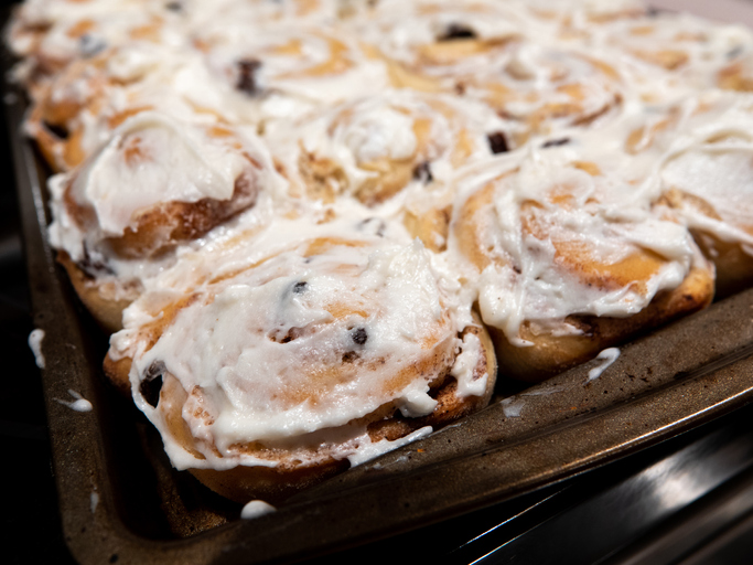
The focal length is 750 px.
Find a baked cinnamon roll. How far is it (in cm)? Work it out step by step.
Position in the image: (300, 358)
Edges: (111, 377), (482, 331)
Apparent span = sqrt((482 - 111)^2 + (377 - 331)^2) = 374 px
Real span: about 8.5 cm
Depth = focal length * real span / apparent span = 750 * 8.5 / 374 = 17.0 cm
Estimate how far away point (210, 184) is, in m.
0.20
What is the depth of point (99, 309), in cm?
20.7
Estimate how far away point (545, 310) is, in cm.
18.4
